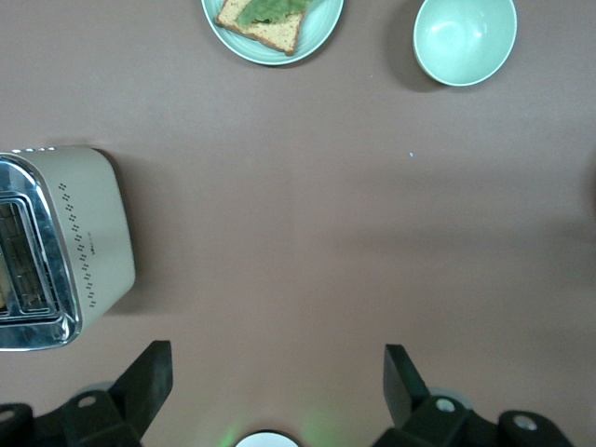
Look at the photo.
how much deeper in the frame is the surface at <335, 150> than the toaster at <85, 242>
(a) 202 mm (b) 96 mm
(b)
What distance separates the green bowl at <465, 38> from the camera?
(a) 1048 mm (b) 2146 mm (c) 511 mm
(c)
Compute the depth of the surface at <1, 261> in camera coordinates.
(a) 432 mm (b) 256 mm
(a)
